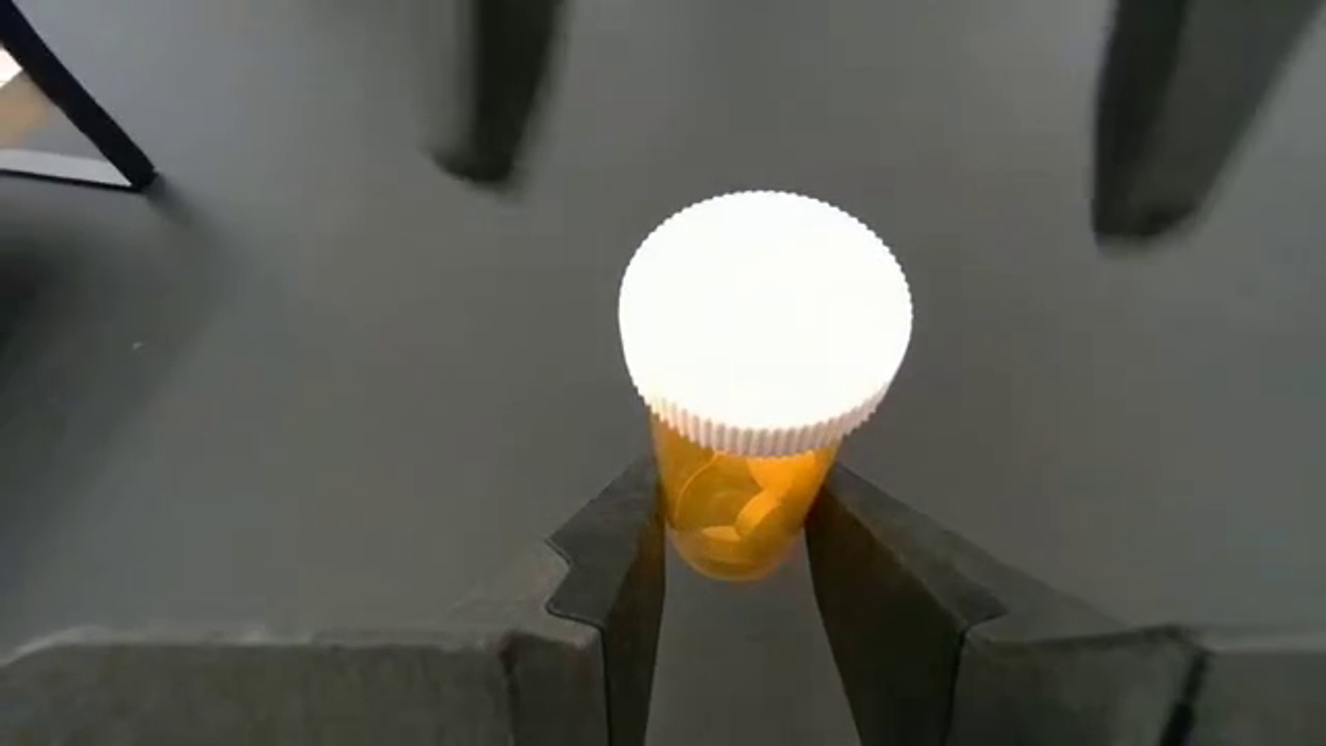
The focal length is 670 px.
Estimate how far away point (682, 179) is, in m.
0.229
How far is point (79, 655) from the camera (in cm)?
3.6
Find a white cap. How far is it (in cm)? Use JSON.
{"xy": [767, 299], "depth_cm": 6.7}
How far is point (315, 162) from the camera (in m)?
0.239
